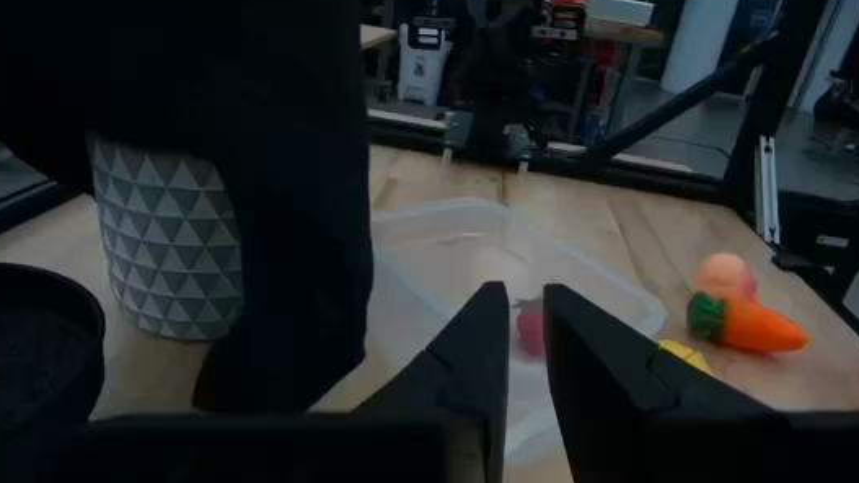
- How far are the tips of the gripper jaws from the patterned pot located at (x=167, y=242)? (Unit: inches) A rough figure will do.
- 11 inches
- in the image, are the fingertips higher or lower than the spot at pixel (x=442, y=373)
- higher
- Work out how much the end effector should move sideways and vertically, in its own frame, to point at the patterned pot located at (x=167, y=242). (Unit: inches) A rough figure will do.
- 7 inches to the left and 2 inches down
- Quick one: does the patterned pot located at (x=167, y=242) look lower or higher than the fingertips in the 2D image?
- higher
